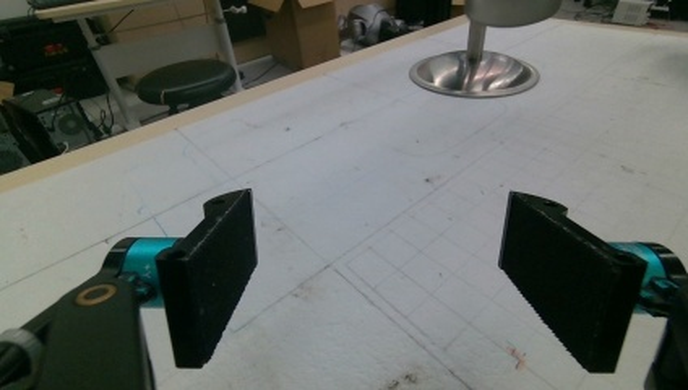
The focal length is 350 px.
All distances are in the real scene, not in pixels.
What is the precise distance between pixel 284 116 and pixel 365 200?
0.165 meters

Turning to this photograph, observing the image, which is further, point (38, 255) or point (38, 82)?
point (38, 82)

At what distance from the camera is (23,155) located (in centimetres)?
128.1

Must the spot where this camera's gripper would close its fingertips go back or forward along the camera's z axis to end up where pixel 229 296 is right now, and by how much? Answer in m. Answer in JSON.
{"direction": "back", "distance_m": 0.028}

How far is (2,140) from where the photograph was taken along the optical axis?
44.25 inches

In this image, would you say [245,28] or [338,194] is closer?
[338,194]

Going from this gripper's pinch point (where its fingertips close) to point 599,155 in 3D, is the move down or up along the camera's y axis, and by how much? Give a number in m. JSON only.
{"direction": "up", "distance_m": 0.039}

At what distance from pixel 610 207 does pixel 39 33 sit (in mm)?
2548

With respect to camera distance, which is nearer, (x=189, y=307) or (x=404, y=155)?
(x=189, y=307)

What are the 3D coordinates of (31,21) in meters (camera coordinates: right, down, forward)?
(-1.612, -0.894, 1.810)

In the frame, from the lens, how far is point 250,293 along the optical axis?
19.6 cm

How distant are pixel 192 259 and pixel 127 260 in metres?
0.020

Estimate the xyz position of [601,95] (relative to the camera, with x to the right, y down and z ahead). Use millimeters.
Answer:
(263, -102, 357)

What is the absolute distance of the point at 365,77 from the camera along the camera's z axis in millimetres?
442

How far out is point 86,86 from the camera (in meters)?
2.050

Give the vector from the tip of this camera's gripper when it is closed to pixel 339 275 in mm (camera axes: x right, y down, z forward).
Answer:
(-12, 38, 89)

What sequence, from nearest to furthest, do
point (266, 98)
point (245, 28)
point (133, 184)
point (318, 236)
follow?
point (318, 236)
point (133, 184)
point (266, 98)
point (245, 28)

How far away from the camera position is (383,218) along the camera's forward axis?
0.778 feet

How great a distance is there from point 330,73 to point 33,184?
1.089 ft

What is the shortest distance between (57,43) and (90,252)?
7.660 ft

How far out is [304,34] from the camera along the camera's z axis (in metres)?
2.119

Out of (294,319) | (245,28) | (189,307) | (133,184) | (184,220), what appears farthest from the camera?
(245,28)

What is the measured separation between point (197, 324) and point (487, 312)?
15.1 cm

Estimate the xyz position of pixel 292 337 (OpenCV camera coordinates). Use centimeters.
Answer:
(-2.5, 7.0, 17.4)

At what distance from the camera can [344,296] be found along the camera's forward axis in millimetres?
191

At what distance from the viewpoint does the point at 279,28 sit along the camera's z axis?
224.6 cm

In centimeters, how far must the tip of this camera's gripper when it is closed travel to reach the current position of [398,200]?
14.0
